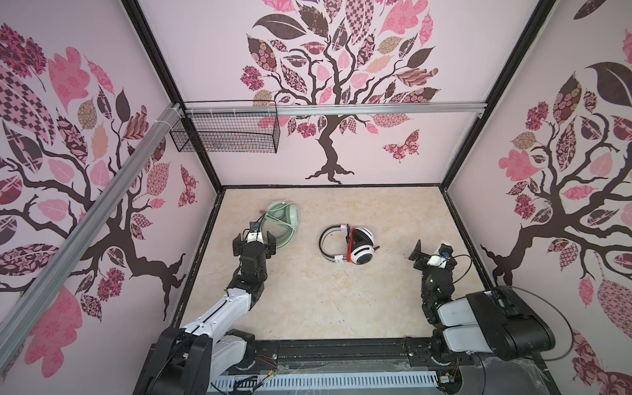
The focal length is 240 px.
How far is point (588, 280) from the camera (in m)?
0.614
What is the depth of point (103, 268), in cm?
61.4
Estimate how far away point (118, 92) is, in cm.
65.7
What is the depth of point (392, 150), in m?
1.143
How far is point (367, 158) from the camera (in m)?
1.176
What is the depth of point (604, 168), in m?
0.572
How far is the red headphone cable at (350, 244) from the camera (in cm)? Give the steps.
Opposite edges: (348, 261), (351, 228)
Real span ≈ 12.9 cm
Apparent span = √((351 − 348)² + (261 − 228)²) = 33 px
Depth = focal length × real span ÷ apparent span = 240 × 12.9 ÷ 33 = 93.8 cm
